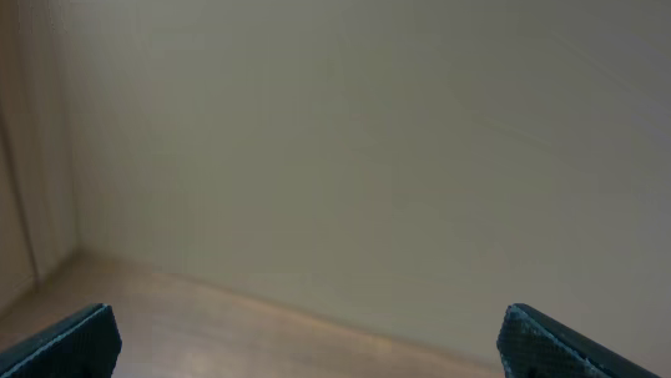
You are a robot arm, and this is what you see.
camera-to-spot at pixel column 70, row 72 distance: 0.621m
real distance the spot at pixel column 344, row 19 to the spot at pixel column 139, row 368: 0.620m
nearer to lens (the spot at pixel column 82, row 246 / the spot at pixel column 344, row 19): the spot at pixel column 344, row 19
